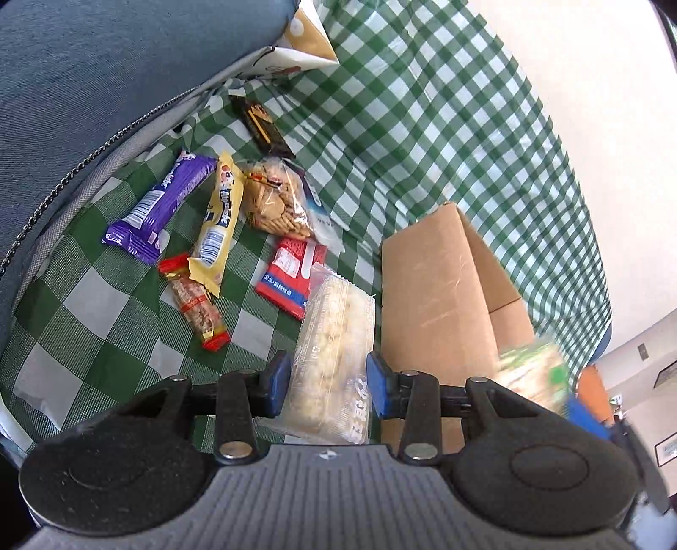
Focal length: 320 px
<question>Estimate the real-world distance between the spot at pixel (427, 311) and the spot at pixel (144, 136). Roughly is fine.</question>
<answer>about 33 centimetres</answer>
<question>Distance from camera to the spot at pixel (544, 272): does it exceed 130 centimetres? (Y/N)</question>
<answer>N</answer>
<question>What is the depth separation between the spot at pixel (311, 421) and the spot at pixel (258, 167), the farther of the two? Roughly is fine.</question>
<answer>about 13 centimetres</answer>
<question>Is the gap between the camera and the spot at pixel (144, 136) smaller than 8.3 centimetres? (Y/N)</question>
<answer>N</answer>
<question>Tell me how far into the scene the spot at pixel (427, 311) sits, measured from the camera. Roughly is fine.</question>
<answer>about 33 centimetres</answer>
